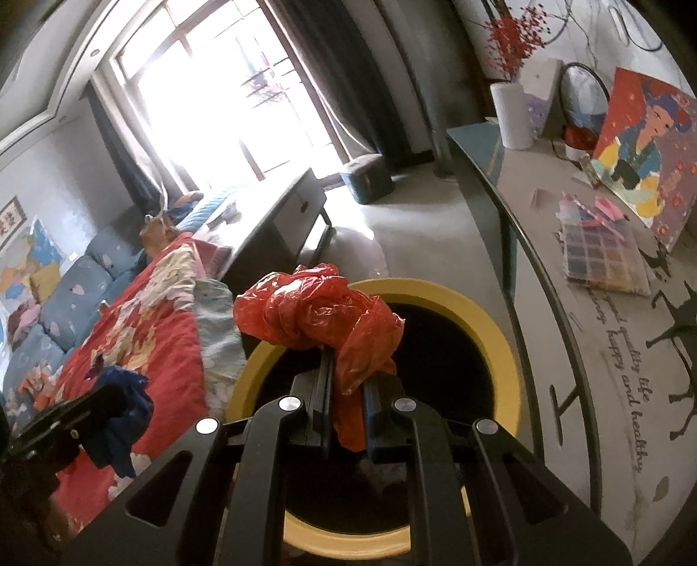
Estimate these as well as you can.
How far into the scene is the spot at 400,247, counting from the camera? Answer in meters. -> 1.20 metres
What depth would a depth sensor at the camera report for the spot at 439,176? Answer in meters. -> 1.54 metres
Which one is closer up, the spot at 167,288 or the spot at 425,87? -> The spot at 167,288
Say whether the spot at 472,92 sits closer to the lens than the spot at 219,73 does. -> Yes
what is distance of the spot at 400,128 to the camera
Answer in meters. -> 1.60 metres
Give me the direct distance from the spot at 219,73 to the spot at 425,87. Answer in meters. -> 1.82 metres
